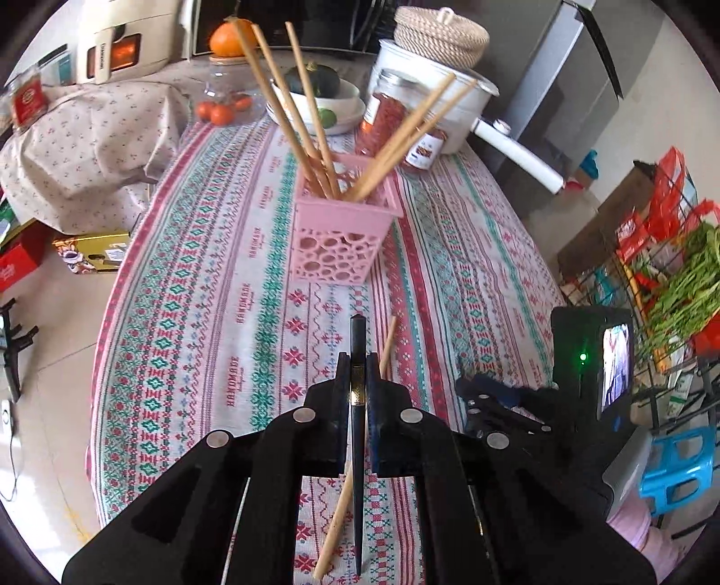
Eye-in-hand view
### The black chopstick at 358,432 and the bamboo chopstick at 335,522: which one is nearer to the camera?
the black chopstick

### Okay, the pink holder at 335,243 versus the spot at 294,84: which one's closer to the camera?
the pink holder at 335,243

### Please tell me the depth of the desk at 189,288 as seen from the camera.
approx. 9 in

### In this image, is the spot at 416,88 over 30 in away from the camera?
no

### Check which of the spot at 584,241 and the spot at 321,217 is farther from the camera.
the spot at 584,241

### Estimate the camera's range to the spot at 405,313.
approx. 11 in

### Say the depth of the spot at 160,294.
approx. 8 in

